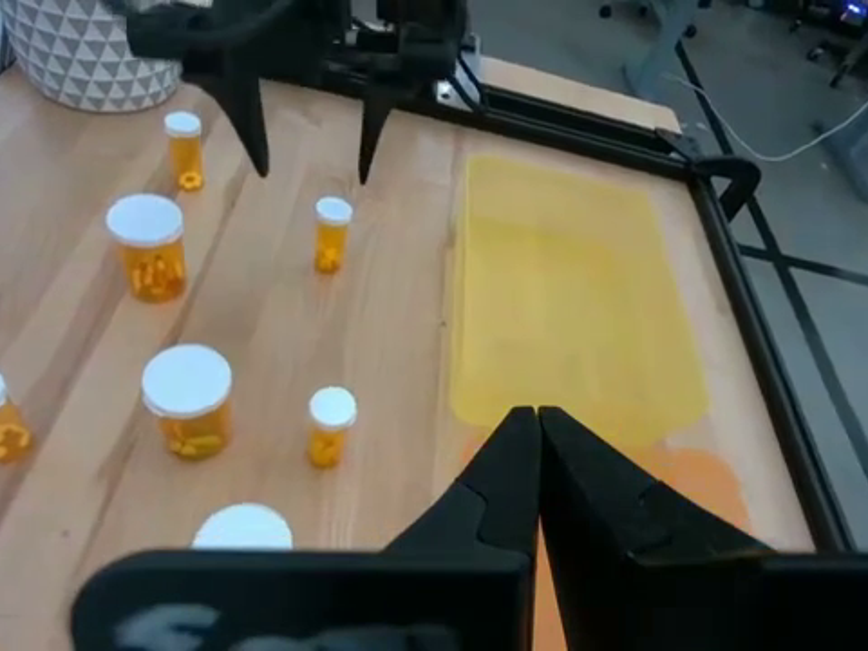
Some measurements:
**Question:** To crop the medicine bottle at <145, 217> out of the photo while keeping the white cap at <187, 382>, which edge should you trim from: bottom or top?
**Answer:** top

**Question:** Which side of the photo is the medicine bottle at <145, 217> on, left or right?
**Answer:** left

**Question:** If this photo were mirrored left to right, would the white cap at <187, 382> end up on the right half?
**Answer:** yes

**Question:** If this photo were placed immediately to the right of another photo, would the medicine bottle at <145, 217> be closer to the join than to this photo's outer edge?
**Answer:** yes

